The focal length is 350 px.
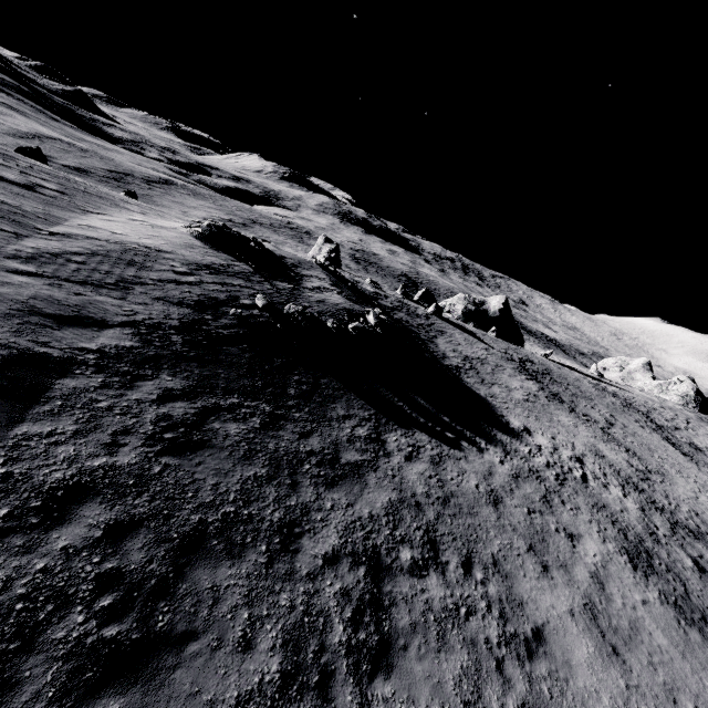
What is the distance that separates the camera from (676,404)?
64.6 metres

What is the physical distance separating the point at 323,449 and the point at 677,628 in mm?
12048

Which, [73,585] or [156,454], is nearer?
[73,585]

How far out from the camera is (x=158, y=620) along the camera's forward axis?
17.0 ft

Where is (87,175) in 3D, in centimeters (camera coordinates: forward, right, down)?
(5284, -3972, -2667)

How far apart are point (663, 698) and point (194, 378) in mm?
14493

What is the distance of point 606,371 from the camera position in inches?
3049

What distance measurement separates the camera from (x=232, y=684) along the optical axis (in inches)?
196

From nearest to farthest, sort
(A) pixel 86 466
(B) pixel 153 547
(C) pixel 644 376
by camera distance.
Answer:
(B) pixel 153 547
(A) pixel 86 466
(C) pixel 644 376

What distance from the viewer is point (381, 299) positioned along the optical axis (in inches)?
1335

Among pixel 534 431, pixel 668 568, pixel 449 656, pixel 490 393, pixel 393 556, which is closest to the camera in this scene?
pixel 449 656

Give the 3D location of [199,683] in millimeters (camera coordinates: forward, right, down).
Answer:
(4805, -2095, 4467)

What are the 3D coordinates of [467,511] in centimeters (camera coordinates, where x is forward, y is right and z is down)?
(1165, 373, 519)

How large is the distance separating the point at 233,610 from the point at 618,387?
6405 cm

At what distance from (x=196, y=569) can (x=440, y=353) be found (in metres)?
23.2

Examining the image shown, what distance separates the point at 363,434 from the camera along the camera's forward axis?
1305 centimetres

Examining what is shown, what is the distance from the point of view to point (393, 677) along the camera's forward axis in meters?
6.21

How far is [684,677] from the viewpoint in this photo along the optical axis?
30.2 ft

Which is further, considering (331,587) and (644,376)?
(644,376)

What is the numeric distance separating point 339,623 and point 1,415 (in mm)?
7405

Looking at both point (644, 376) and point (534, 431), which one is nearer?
point (534, 431)

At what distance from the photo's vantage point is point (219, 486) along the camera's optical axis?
7.82 metres

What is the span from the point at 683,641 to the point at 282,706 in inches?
488
